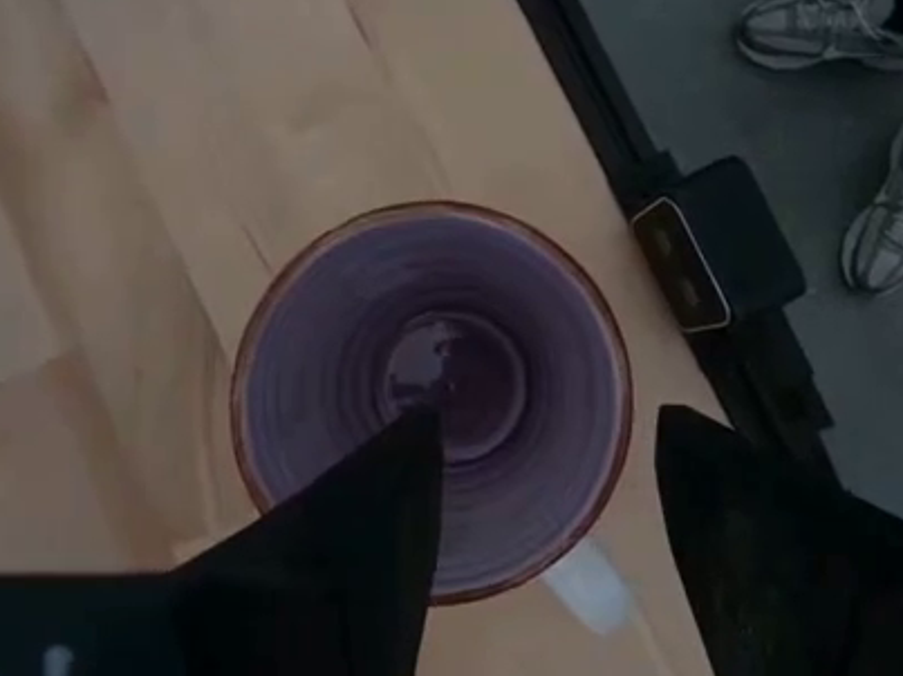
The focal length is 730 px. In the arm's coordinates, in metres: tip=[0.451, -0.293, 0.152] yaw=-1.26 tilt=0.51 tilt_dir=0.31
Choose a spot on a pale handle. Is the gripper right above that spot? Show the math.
Pale handle: at (608, 603)
Going straight down, the gripper lands at: (540, 441)
Offset right in the picture ≈ 0.016 m
Offset up in the picture ≈ -0.039 m
Picture right, in the arm's axes = (cos(yaw), sin(yaw)) = (cos(-1.26), sin(-1.26)) = (0.306, -0.952)
Picture up, in the arm's axes = (-sin(yaw), cos(yaw)) = (0.952, 0.306)
Move = offset right * picture right + offset up * picture up = 0.016 * (0.306, -0.952) + (-0.039) * (0.952, 0.306) = (-0.032, -0.027) m
Target = tip + move = (0.451, -0.293) + (-0.032, -0.027) = (0.419, -0.320) m
Length of the move = sqrt((-0.032)^2 + (-0.027)^2) = 0.042 m
Lined up (within 0.02 m)? 0.042 >= 0.02, so no
